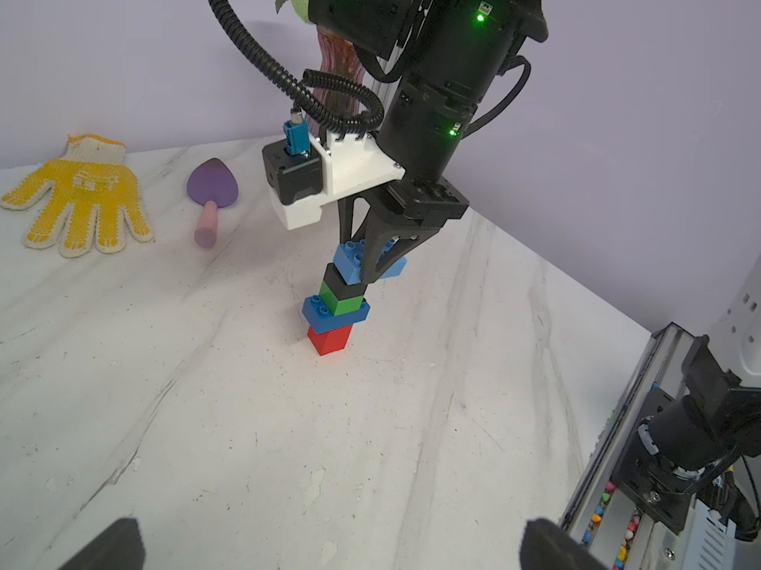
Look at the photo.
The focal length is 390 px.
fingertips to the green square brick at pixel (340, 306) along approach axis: 0.28 m.
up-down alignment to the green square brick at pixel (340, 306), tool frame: Down 0.07 m.
